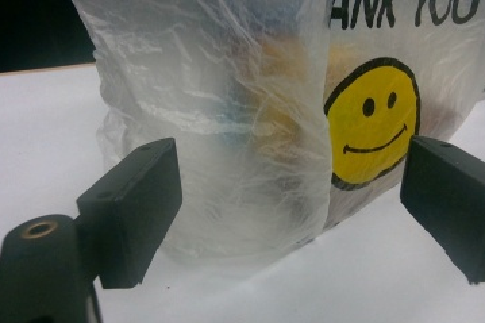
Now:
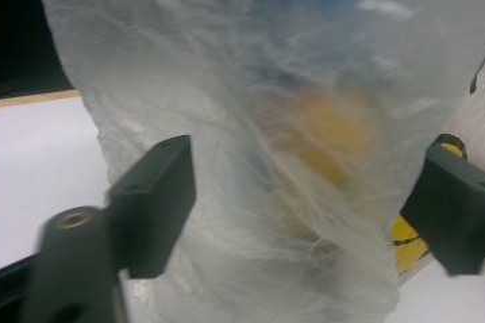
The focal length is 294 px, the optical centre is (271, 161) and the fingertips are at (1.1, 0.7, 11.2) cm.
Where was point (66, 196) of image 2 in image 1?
[61, 146]
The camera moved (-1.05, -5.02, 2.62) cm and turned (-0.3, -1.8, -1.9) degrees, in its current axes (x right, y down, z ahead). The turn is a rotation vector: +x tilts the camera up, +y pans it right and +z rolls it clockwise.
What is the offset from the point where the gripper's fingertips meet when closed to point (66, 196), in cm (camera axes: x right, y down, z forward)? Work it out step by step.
Same point in image 1: (61, 146)
Lens distortion: small
With the camera's turn undone = (61, 146) rotated by (0.3, 1.8, 1.9) degrees = (75, 138)
Parallax in y = 138 - 196 = -58 px
Pixels from centre = 138 - 161 = -23 px
Depth = (focal length * move down - pixels from centre * move ahead) / parallax = (294 * (-5.02) - (-23) * 2.62) / (-58) = (-1475.88 - (-60.26)) / (-58) = -1415.62 / (-58) = 24.4 cm
Right of the camera: about -17.2 cm
Down from the camera: about 3.0 cm
Offset = (right, down, depth) - fingertips = (-17.2, 3.0, 24.4) - (1.1, 0.7, 11.2) = (-18.3, 2.3, 13.2) cm
Between the fingers? no
